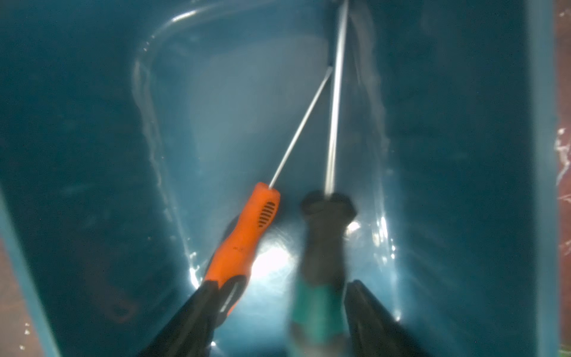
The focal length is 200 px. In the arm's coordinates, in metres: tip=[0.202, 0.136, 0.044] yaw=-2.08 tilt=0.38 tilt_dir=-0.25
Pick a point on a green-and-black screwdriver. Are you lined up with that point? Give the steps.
Green-and-black screwdriver: pixel (321, 278)
Going straight down, the gripper lands at: (287, 256)
Error right in the picture ≈ 0.018 m
Error up in the picture ≈ 0.004 m
Picture right, in the arm's axes = (cos(yaw), sin(yaw)) = (cos(-2.08), sin(-2.08)) = (-0.487, -0.873)
Picture up, in the arm's axes = (-sin(yaw), cos(yaw)) = (0.873, -0.487)
Move = error right × picture right + error up × picture up = 0.018 × (-0.487, -0.873) + 0.004 × (0.873, -0.487) = (-0.005, -0.018) m
Goal = tip + move = (0.202, 0.136) + (-0.005, -0.018) = (0.197, 0.118) m
Length of the move = √((-0.005)² + (-0.018)²) = 0.019 m
Lined up (within 0.02 m)? 0.019 < 0.02, so yes
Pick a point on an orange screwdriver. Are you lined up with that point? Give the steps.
Orange screwdriver: pixel (244, 238)
Going straight down, the gripper lands at: (287, 256)
Error right in the picture ≈ -0.021 m
Error up in the picture ≈ 0.021 m
Picture right, in the arm's axes = (cos(yaw), sin(yaw)) = (cos(-2.08), sin(-2.08)) = (-0.487, -0.873)
Picture up, in the arm's axes = (-sin(yaw), cos(yaw)) = (0.873, -0.487)
Move = error right × picture right + error up × picture up = -0.021 × (-0.487, -0.873) + 0.021 × (0.873, -0.487) = (0.029, 0.008) m
Goal = tip + move = (0.202, 0.136) + (0.029, 0.008) = (0.231, 0.144) m
Length of the move = √(0.029² + 0.008²) = 0.030 m
Lined up (within 0.02 m)? 0.030 ≥ 0.02, so no
